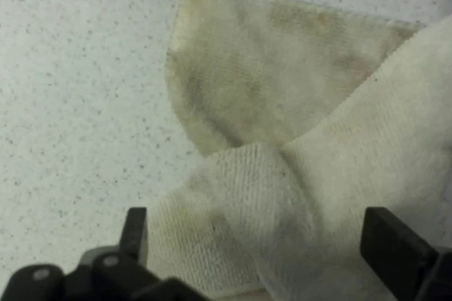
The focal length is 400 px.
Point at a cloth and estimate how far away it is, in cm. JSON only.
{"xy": [322, 96], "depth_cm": 20.2}
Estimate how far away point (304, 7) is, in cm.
19.8
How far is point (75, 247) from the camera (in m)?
0.229
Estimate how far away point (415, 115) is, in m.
0.174
